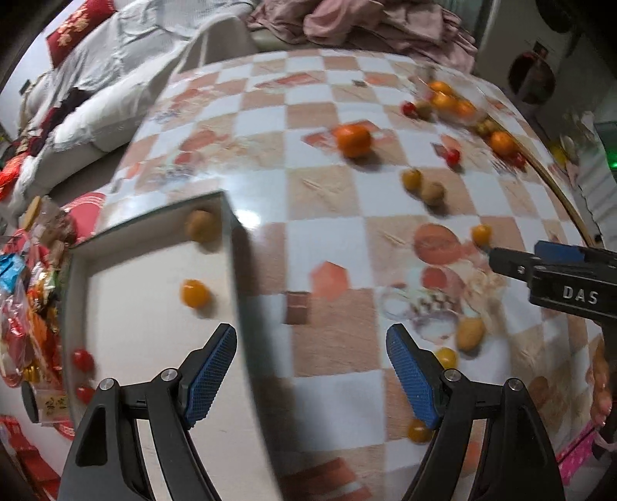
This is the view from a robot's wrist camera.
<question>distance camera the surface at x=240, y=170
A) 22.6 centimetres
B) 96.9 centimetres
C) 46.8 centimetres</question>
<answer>A</answer>
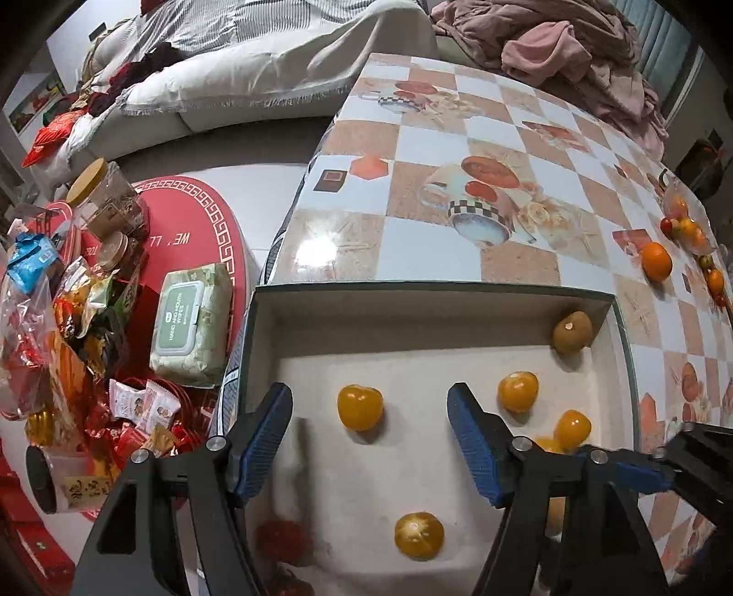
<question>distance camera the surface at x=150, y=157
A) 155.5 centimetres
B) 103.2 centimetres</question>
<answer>B</answer>
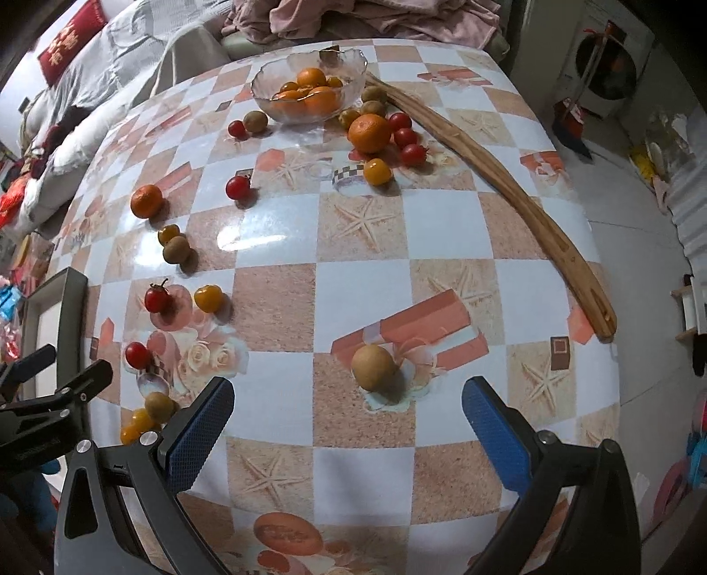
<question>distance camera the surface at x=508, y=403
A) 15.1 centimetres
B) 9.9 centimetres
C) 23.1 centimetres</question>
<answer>A</answer>
